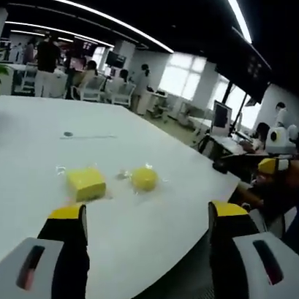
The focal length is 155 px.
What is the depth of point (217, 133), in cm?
105.4
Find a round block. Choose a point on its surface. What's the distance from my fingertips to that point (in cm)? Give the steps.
Where the fingertips would meet: at (144, 193), depth ≈ 12.4 cm
Round block: at (145, 177), depth ≈ 44.9 cm
Forward = object depth − fingertip depth = 44.9 − 12.4 = 32.5 cm
Right of the fingertips ≈ -0.6 cm
Down from the fingertips ≈ 7.9 cm
Total distance = √(forward² + right² + down²) = √(32.5² + (-0.6)² + 7.9²) = 33.5 cm
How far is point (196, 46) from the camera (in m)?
4.157
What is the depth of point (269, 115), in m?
3.467
